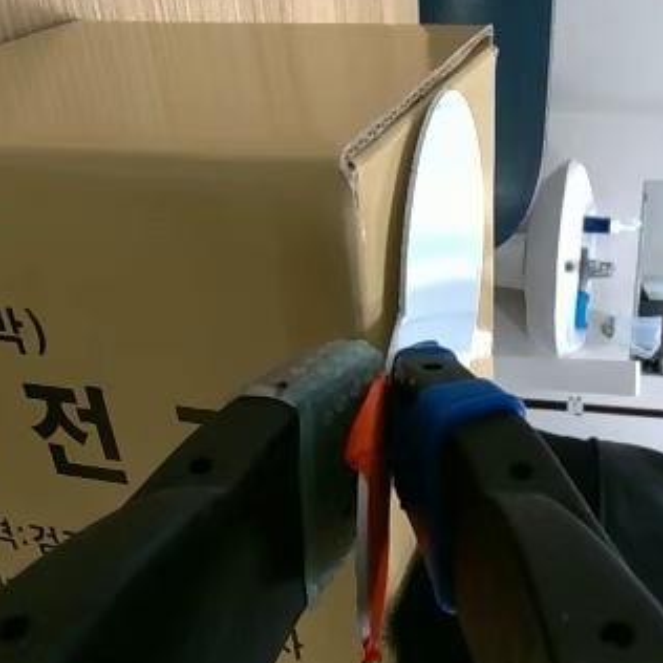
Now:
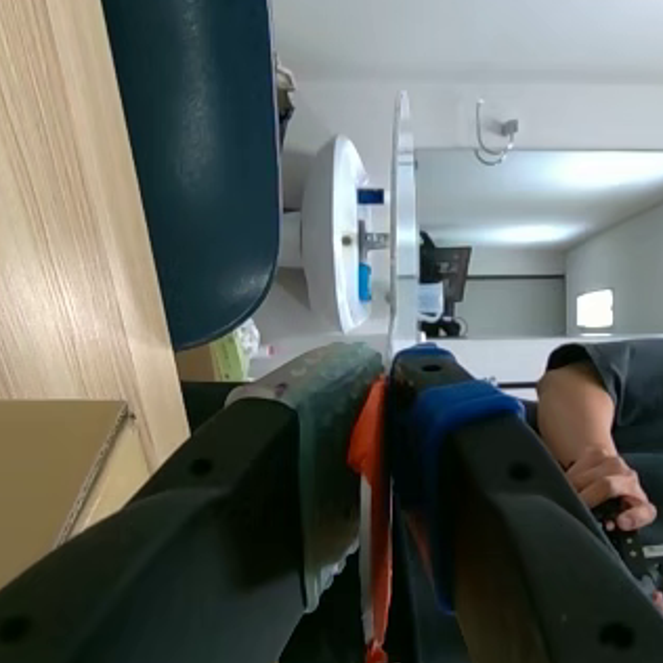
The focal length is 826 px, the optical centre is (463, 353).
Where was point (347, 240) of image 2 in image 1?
[569, 265]
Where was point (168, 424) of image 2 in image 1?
hidden
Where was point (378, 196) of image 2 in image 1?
[604, 225]
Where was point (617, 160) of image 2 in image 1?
out of view
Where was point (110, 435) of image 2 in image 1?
[472, 41]
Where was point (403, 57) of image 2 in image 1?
[645, 90]
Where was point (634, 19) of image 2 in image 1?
out of view
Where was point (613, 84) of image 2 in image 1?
out of view
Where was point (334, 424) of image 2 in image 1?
on the gripper
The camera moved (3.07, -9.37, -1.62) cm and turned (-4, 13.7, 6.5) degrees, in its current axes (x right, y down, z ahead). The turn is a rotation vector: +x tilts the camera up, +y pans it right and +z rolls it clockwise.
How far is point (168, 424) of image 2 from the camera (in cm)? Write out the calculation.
Match in image 1: hidden, so can't triangulate
Depth by eye ≈ 56.5 cm
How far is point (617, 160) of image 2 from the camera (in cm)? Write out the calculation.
Match in image 1: out of view, so can't triangulate
Depth by eye ≈ 262.6 cm
